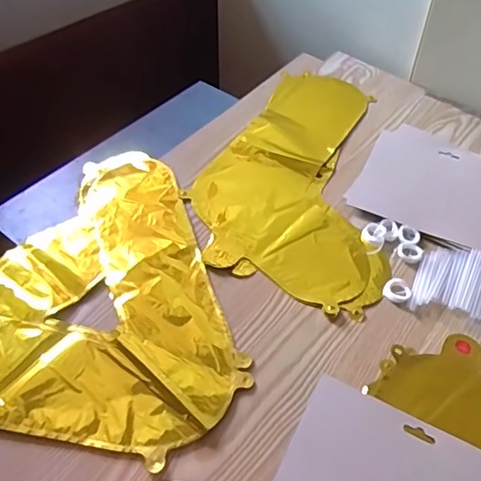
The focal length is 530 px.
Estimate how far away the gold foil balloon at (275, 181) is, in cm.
69.5
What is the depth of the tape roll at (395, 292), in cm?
56.0
